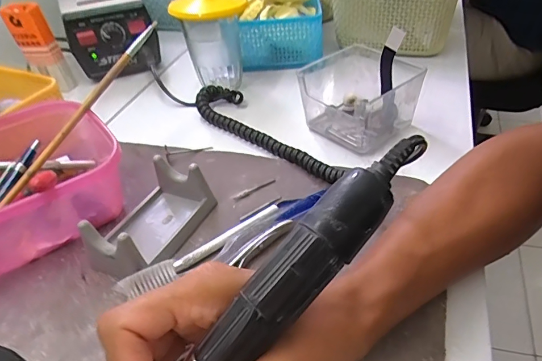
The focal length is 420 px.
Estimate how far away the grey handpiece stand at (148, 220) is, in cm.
32.2
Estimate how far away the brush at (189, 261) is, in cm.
31.3
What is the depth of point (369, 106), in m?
0.40
